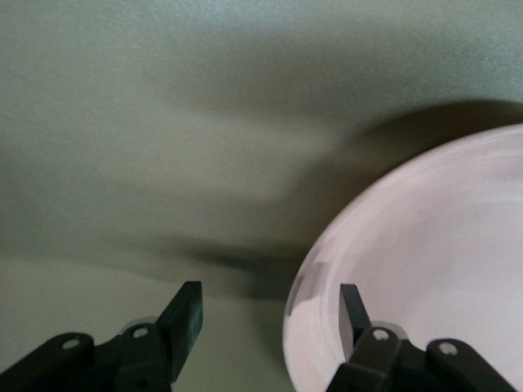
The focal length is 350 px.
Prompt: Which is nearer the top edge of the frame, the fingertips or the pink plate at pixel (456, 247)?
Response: the pink plate at pixel (456, 247)

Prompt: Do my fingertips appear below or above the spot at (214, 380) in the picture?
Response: above

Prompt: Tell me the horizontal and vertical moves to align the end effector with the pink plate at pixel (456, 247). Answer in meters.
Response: right 0.088 and up 0.030

